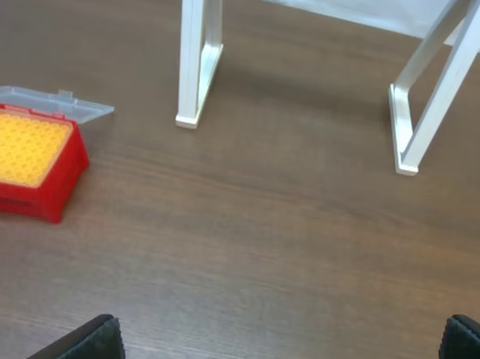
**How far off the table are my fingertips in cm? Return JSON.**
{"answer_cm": 25.7}

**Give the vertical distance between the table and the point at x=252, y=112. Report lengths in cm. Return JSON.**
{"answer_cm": 0.0}

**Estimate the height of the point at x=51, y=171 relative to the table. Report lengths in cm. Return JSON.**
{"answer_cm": 5.4}

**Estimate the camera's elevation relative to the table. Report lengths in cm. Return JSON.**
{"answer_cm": 35.6}

